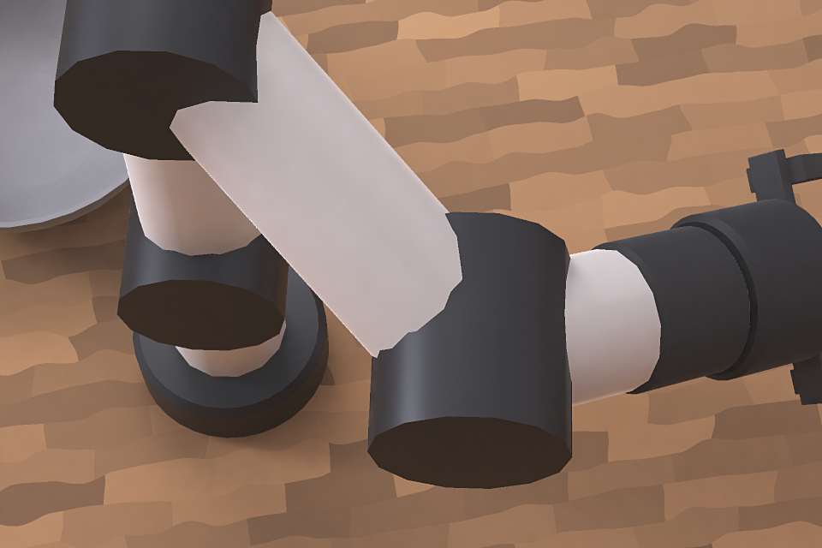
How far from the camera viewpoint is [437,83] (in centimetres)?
102.3

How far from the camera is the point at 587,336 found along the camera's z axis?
26.61 inches

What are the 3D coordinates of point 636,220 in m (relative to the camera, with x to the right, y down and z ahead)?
(0.126, -0.030, 0.982)

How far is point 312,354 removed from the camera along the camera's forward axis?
0.908 meters

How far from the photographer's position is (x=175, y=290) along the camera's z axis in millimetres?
785

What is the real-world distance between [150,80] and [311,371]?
0.304 metres

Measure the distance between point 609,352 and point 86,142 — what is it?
42.5cm

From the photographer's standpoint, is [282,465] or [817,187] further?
[817,187]

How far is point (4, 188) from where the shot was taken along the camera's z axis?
3.240 ft

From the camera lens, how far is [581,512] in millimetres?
906

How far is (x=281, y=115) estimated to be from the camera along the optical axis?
0.643 metres

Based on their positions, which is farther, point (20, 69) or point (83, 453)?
point (20, 69)

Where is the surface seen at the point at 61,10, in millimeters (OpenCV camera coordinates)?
(-202, -152, 1020)

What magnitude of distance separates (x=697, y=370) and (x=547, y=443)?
95 mm

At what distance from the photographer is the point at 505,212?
0.985 metres

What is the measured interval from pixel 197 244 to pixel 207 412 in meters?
0.150

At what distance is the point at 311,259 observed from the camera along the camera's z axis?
656 millimetres

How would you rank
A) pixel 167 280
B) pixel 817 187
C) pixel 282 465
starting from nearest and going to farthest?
1. pixel 167 280
2. pixel 282 465
3. pixel 817 187

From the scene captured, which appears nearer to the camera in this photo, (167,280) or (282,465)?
(167,280)

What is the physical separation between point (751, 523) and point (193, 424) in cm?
29.1

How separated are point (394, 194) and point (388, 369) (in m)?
0.065

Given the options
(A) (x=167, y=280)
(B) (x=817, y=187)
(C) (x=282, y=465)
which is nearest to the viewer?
(A) (x=167, y=280)

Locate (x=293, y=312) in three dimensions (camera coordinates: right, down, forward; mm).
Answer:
(-61, 20, 919)
